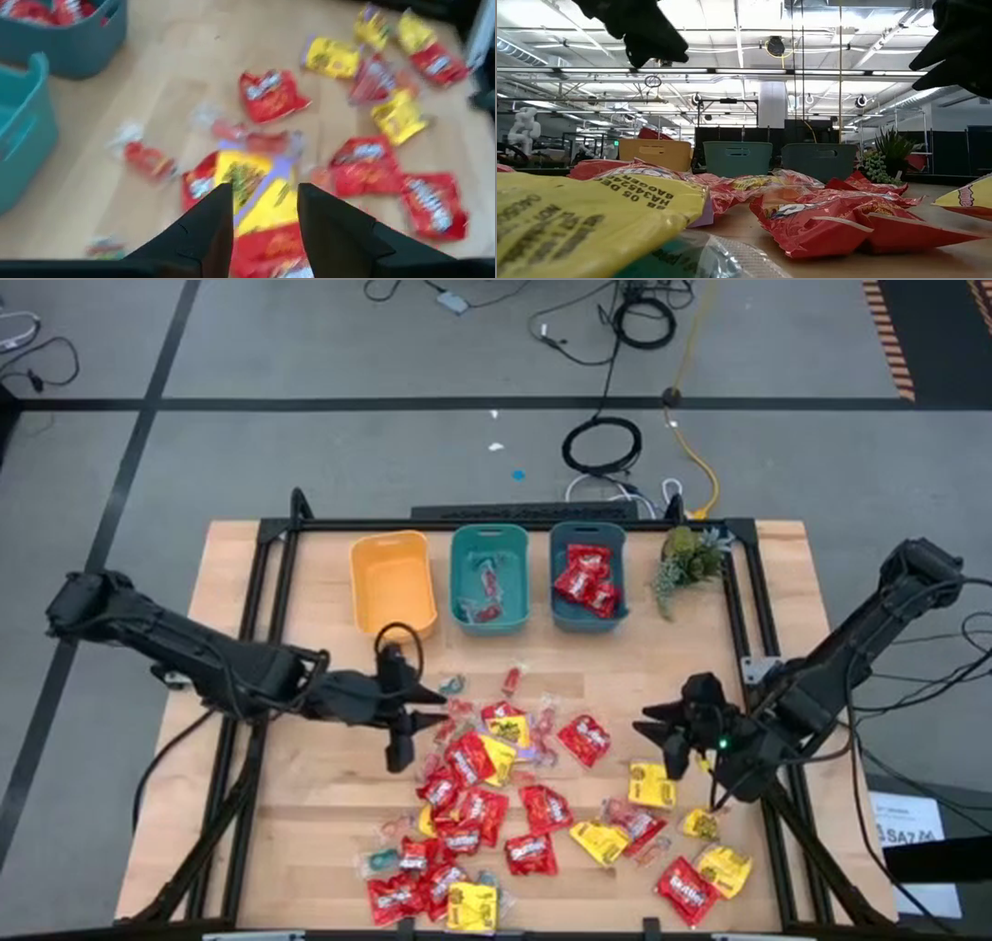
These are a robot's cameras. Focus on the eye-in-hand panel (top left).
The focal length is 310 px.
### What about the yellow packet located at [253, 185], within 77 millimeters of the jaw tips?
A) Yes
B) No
B)

